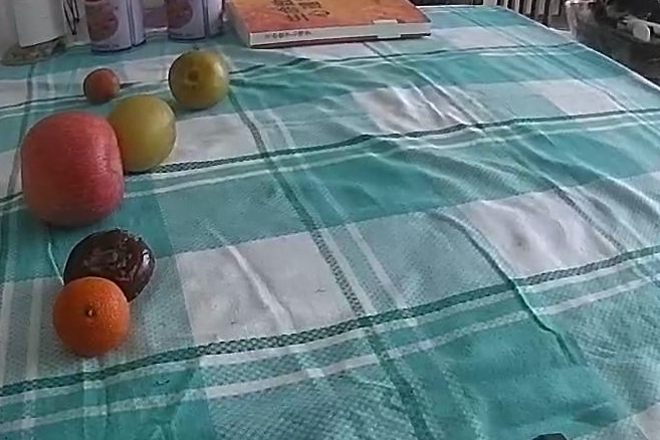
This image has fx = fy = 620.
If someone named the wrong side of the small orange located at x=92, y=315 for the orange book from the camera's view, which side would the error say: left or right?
left
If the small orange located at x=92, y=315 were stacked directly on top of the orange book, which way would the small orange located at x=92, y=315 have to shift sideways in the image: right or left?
right
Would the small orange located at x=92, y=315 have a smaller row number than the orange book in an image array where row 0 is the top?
no
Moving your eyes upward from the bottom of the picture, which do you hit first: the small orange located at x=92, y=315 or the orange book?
the small orange
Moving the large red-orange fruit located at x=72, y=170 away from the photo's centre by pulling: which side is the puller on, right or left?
left
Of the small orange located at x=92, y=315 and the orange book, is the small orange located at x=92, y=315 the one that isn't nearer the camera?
no
